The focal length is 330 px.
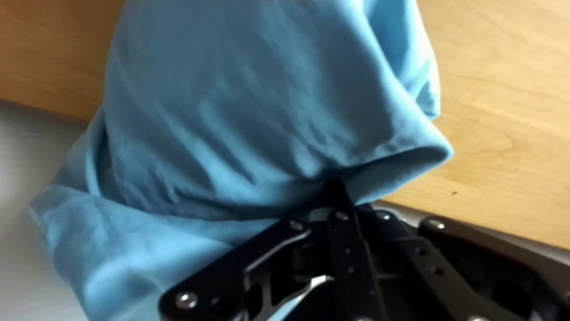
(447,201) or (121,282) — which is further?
(447,201)

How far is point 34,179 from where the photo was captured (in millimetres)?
254

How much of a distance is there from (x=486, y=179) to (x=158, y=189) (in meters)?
0.259

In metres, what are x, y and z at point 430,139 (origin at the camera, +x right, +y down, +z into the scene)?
(0.062, -0.010, 0.142)

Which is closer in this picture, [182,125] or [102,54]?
[182,125]

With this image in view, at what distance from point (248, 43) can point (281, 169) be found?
0.060 m

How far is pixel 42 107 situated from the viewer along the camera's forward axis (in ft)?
0.810

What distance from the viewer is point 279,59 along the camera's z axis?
140mm

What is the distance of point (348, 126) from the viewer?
0.487 feet

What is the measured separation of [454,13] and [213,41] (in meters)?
0.138

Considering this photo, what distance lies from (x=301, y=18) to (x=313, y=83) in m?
0.027

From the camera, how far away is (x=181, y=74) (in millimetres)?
152

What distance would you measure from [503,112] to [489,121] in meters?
0.011

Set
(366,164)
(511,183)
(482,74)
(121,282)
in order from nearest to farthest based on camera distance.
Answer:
(121,282), (366,164), (482,74), (511,183)

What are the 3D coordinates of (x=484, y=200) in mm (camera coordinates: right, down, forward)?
(179, 35, 297)

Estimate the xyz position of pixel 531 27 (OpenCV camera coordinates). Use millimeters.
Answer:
(141, -78, 189)

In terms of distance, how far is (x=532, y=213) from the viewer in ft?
1.008

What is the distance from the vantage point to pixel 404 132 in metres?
0.141

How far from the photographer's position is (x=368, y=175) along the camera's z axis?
0.528 feet

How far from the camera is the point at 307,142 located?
15.3 cm

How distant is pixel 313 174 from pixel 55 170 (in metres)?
0.224

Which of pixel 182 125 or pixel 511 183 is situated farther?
pixel 511 183

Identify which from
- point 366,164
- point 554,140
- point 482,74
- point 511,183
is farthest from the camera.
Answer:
point 511,183
